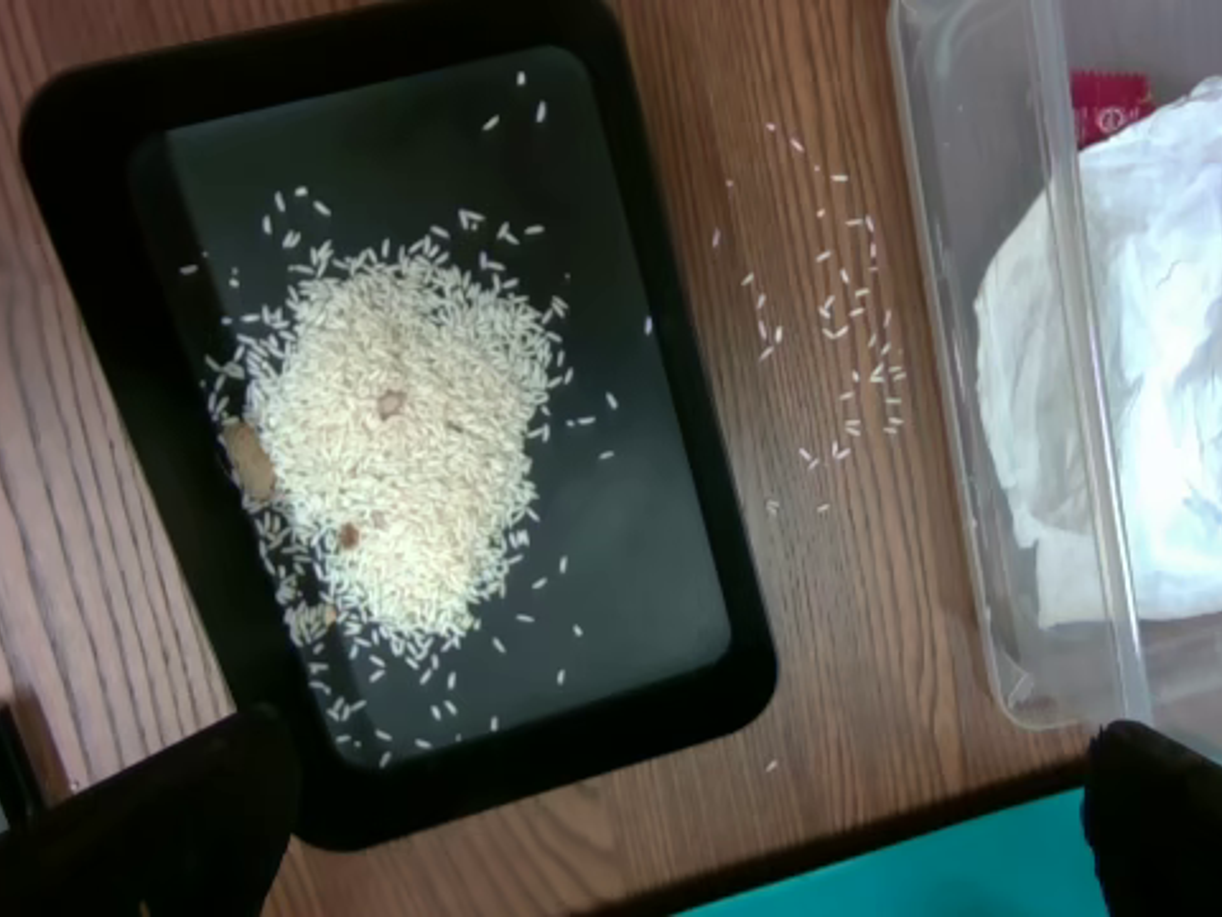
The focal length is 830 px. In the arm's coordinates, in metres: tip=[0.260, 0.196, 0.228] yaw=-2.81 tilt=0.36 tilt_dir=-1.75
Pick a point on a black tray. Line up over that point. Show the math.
Black tray: pixel (339, 103)
Where the gripper would land: (584, 461)
Error right in the picture ≈ -0.085 m
Error up in the picture ≈ 0.130 m
Picture right, in the arm's axes = (cos(yaw), sin(yaw)) = (cos(-2.81), sin(-2.81)) = (-0.946, -0.326)
Picture up, in the arm's axes = (-sin(yaw), cos(yaw)) = (0.326, -0.946)
Move = error right · picture right + error up · picture up = -0.085 · (-0.946, -0.326) + 0.130 · (0.326, -0.946) = (0.123, -0.095) m
New position = tip + move = (0.260, 0.196) + (0.123, -0.095) = (0.383, 0.101) m
Distance to move = √(0.123² + (-0.095)²) = 0.155 m
Lined up to begin with (within 0.02 m)? 0.155 ≥ 0.02, so no
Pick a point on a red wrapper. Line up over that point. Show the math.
Red wrapper: pixel (1113, 103)
Where the gripper would land: (584, 461)
Error right in the picture ≈ 0.184 m
Error up in the picture ≈ 0.133 m
Picture right, in the arm's axes = (cos(yaw), sin(yaw)) = (cos(-2.81), sin(-2.81)) = (-0.946, -0.326)
Picture up, in the arm's axes = (-sin(yaw), cos(yaw)) = (0.326, -0.946)
Move = error right · picture right + error up · picture up = 0.184 · (-0.946, -0.326) + 0.133 · (0.326, -0.946) = (-0.131, -0.186) m
New position = tip + move = (0.260, 0.196) + (-0.131, -0.186) = (0.129, 0.010) m
Distance to move = √((-0.131)² + (-0.186)²) = 0.228 m
Lined up to begin with (within 0.02 m)? 0.228 ≥ 0.02, so no
